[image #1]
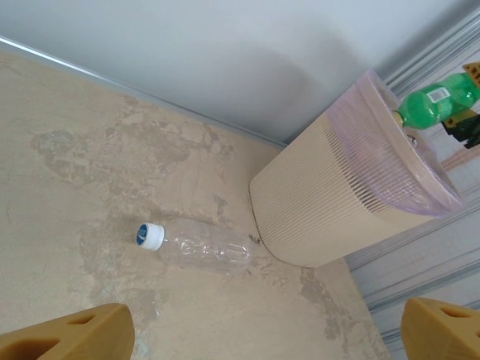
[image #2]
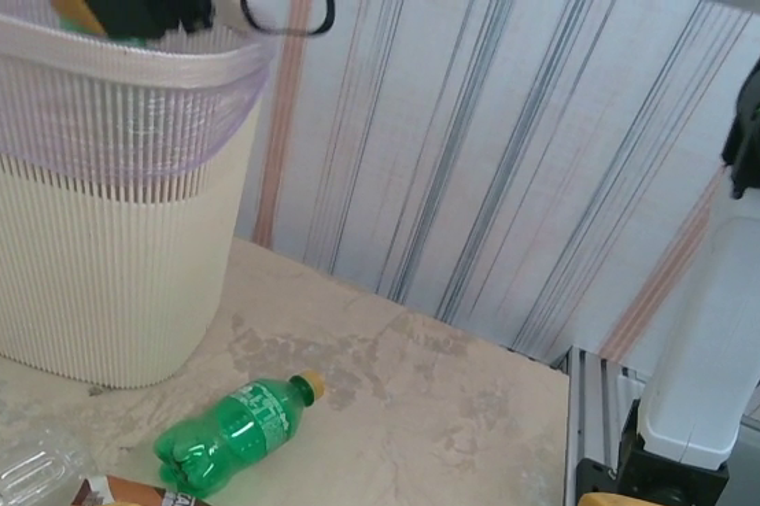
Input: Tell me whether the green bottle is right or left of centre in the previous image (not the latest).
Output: right
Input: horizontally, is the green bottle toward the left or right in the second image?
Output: left
